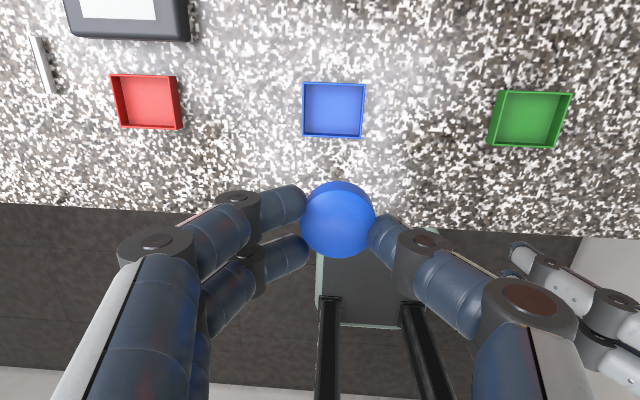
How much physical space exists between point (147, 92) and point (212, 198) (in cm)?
14.9

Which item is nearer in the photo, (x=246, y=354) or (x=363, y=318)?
(x=363, y=318)

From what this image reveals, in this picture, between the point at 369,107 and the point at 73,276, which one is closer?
the point at 369,107

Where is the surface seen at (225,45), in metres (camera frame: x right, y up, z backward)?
(-0.106, 0.173, -0.332)

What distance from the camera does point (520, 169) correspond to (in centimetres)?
36.7

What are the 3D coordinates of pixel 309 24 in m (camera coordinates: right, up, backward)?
(-0.011, 0.189, -0.320)

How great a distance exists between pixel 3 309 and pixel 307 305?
1826mm

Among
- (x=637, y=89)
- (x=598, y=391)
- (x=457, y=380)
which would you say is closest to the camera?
(x=637, y=89)

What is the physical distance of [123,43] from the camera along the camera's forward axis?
1.107 feet

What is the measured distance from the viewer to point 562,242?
1392 millimetres

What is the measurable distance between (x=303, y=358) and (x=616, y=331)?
188.1cm

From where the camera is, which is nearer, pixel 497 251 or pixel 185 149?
pixel 185 149

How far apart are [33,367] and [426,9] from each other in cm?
290.3

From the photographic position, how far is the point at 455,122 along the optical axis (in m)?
0.35

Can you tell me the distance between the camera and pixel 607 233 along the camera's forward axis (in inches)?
15.50

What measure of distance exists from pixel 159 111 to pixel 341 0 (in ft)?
0.81

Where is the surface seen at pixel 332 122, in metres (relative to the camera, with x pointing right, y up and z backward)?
(0.015, 0.093, -0.355)

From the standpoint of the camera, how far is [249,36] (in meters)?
0.33

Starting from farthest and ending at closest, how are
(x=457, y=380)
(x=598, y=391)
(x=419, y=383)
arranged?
(x=457, y=380) → (x=598, y=391) → (x=419, y=383)

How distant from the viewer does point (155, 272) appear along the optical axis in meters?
0.06

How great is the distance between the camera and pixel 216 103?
357 millimetres

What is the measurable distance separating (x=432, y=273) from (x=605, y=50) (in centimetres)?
39.2

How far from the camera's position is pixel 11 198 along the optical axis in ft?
1.39
